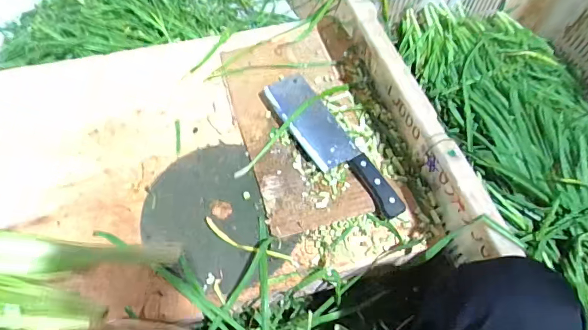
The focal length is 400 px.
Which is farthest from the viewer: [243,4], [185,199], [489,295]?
[243,4]

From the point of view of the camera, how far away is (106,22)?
2.649 feet

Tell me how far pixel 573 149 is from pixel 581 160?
0.019 metres

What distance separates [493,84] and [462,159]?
0.244 meters

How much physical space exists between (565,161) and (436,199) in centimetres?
21.2

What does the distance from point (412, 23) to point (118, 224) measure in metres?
0.545

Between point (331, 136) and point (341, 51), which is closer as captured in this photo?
point (331, 136)

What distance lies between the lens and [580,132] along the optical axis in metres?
0.618

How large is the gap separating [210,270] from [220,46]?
1.267 ft

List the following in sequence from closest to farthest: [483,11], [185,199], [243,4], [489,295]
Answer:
[489,295], [185,199], [483,11], [243,4]

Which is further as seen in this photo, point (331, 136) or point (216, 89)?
point (216, 89)

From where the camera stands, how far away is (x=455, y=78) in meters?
0.632

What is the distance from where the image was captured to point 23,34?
881 mm

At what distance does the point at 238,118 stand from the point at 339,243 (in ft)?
0.787

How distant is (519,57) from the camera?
27.03 inches

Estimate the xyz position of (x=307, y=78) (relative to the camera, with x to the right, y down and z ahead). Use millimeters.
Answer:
(21, -138, 632)

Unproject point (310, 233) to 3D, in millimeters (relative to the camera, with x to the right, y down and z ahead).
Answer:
(22, 90, 517)

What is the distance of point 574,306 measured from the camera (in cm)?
31.4

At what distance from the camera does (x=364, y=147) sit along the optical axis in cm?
58.0

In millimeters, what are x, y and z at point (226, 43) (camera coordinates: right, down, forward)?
(-116, -208, 682)

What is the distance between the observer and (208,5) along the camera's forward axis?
0.969 meters

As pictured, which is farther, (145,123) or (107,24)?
(107,24)

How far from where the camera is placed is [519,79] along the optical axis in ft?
2.096
